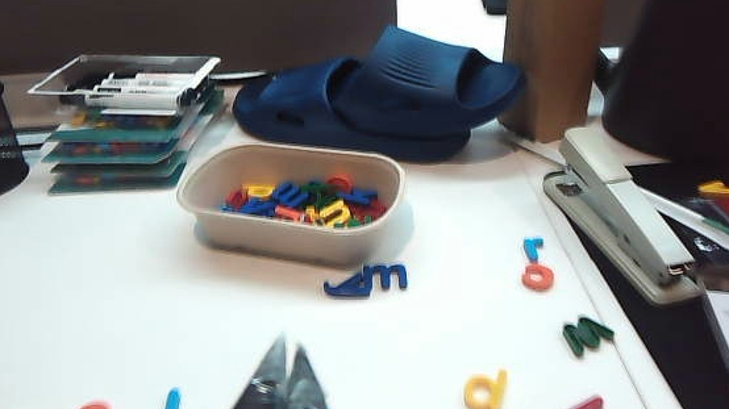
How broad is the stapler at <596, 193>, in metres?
Approximately 0.053 metres.
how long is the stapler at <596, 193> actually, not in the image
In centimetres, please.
Approximately 15.0 centimetres.
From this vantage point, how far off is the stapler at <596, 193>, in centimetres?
Approximately 48.3 centimetres.
